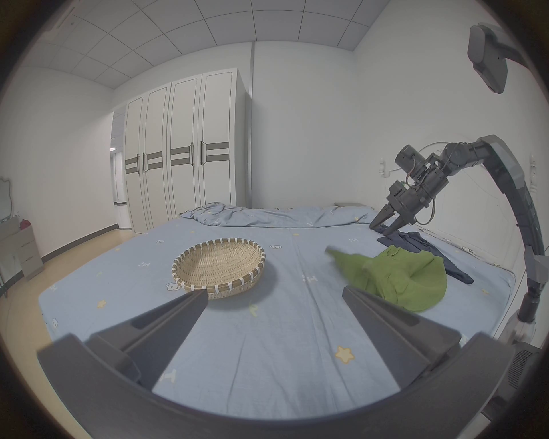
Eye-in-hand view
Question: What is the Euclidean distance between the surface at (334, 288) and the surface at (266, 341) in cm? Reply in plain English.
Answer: They're about 24 cm apart.

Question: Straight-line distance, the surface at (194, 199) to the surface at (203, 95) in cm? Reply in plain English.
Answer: Just about 110 cm.

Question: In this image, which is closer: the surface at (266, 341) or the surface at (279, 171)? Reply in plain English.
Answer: That's the surface at (266, 341).

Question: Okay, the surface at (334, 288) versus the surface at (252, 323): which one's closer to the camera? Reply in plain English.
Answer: The surface at (252, 323) is nearer the lens.

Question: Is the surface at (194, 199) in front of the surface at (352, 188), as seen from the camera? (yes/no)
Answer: yes

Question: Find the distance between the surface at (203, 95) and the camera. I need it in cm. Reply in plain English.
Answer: That's 114 cm.

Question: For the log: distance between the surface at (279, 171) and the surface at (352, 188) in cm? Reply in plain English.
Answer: About 103 cm apart.

